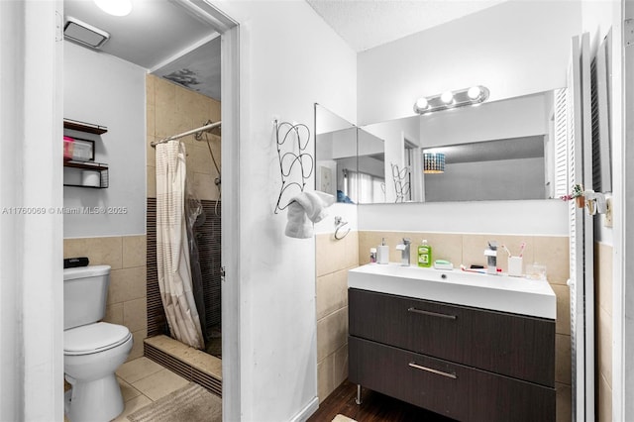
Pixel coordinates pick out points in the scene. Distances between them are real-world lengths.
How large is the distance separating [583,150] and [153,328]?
305cm

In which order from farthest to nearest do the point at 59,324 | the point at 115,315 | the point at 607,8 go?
the point at 115,315, the point at 607,8, the point at 59,324

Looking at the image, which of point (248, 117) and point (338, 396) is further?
point (338, 396)

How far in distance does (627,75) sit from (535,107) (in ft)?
3.52

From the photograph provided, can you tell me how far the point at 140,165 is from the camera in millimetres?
2521

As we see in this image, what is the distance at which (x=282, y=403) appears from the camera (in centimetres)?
160

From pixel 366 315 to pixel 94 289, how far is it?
5.99 ft

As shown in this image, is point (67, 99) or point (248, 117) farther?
point (67, 99)

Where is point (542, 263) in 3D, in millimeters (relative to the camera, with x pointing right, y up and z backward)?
(1265, -292, -1723)

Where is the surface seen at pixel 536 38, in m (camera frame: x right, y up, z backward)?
(1.27, 1.00, -1.77)

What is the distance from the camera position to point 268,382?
4.96 ft

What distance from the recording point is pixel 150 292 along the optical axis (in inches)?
101

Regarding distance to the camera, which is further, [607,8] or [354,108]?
[354,108]

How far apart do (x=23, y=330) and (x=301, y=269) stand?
3.90 feet

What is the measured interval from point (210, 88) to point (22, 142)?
2.28 meters

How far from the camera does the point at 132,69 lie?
248 cm

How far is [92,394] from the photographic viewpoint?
5.72ft

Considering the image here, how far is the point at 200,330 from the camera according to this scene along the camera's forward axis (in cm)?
249

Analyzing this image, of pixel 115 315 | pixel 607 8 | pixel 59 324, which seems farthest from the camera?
pixel 115 315

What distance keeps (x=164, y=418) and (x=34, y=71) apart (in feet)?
6.19

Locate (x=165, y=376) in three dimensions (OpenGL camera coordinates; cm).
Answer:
(-110, -121, -224)

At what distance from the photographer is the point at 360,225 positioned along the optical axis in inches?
94.0

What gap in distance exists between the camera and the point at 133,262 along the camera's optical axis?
2.45 metres
